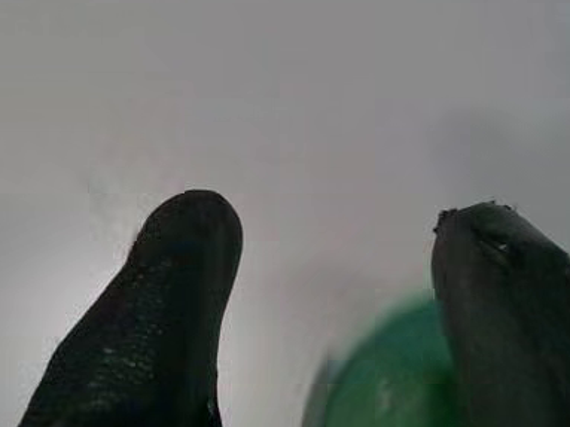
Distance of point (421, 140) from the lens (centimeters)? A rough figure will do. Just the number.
28
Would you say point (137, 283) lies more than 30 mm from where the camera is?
Yes
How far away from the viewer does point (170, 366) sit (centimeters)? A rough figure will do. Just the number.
7
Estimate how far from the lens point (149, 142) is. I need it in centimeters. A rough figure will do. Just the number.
30
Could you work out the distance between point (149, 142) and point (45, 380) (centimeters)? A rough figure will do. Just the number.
25
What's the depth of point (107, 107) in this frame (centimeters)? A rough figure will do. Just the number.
32
